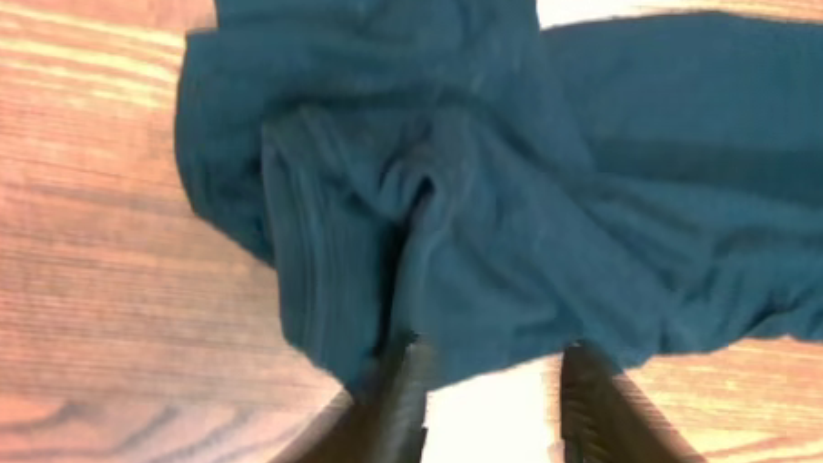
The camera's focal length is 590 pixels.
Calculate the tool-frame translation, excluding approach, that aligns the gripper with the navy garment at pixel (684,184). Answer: Aligning the claw with the navy garment at pixel (684,184) in the tool frame takes 3.8 inches right and 3.0 inches down.
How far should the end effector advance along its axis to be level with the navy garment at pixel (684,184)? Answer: Ignoring sideways offset, the navy garment is ahead of the fingertips along the tool axis by 7.7 inches.
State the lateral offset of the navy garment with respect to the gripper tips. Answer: Measured sideways from the fingers, the position of the navy garment is 3.8 inches right.
